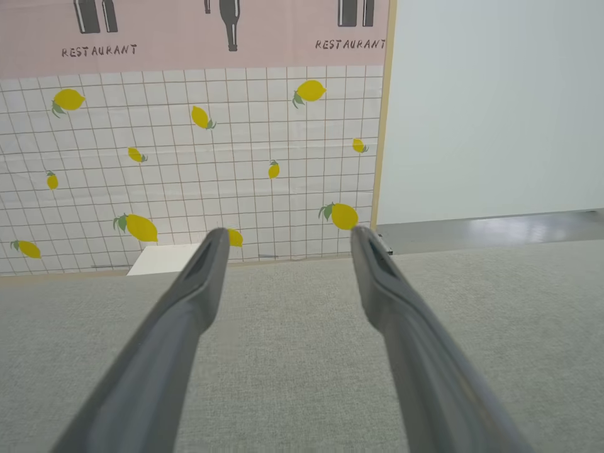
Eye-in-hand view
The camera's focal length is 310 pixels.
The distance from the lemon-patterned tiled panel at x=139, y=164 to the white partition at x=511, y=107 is 46.9in.
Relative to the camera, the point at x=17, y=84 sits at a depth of 25.7in.
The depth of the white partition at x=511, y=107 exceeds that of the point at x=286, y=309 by 28.8in.
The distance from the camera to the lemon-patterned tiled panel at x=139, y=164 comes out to 30.9in.
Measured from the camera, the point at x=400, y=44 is 36.1in away.
